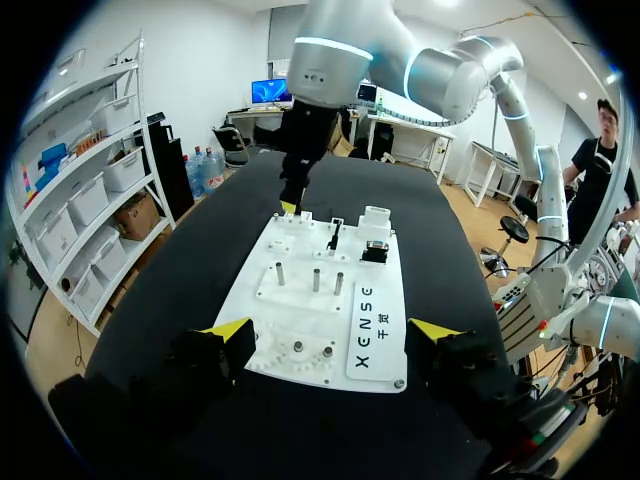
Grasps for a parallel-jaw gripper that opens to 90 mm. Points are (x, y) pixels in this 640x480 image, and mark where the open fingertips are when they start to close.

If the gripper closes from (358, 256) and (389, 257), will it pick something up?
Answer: Yes

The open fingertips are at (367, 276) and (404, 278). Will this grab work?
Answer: No

